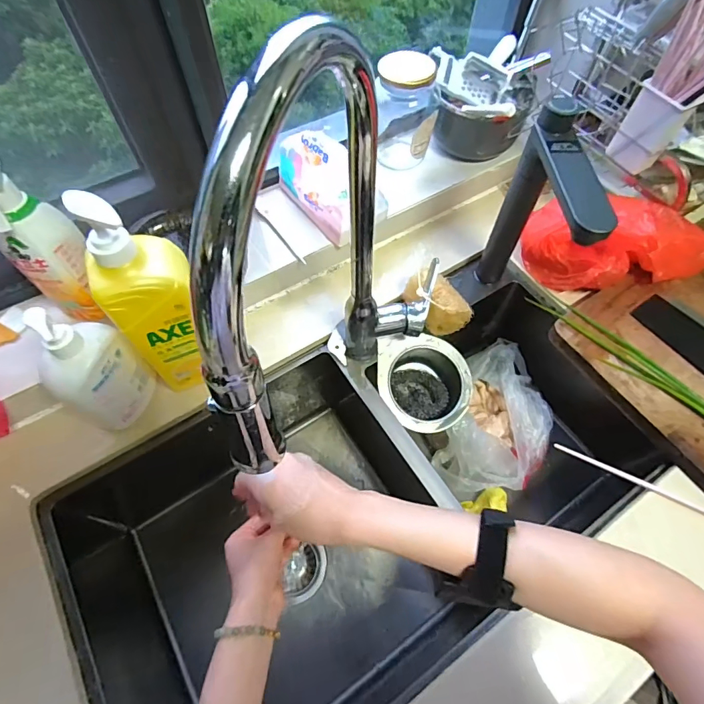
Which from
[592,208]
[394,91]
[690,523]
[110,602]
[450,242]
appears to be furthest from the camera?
[450,242]

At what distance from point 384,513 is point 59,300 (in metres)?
0.453

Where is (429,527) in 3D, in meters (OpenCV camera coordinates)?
(0.060, 0.133, 0.339)

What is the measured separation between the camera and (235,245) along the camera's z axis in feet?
0.633

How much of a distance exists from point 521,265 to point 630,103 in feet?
0.806

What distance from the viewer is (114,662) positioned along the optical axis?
0.493m

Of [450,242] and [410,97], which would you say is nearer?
[410,97]

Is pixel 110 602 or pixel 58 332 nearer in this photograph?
pixel 58 332

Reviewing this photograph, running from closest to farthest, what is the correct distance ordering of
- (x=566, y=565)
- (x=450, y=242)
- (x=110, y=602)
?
(x=566, y=565), (x=110, y=602), (x=450, y=242)

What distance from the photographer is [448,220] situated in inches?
29.05

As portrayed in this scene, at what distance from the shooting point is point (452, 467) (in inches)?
28.00

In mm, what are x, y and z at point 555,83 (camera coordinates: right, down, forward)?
(300, -395, 615)

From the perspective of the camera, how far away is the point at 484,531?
327mm

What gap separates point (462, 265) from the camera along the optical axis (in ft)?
2.249

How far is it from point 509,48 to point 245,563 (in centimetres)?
84.3

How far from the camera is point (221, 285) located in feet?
0.647

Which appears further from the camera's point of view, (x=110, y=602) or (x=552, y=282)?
(x=552, y=282)

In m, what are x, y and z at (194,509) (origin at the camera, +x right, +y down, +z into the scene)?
(-0.245, 0.244, 0.707)

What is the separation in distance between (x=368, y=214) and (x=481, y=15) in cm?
70.0

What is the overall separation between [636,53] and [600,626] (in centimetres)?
59.7

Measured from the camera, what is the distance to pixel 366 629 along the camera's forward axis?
650 millimetres

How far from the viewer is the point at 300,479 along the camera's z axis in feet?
1.238

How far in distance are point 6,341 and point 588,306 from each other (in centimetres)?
77.3
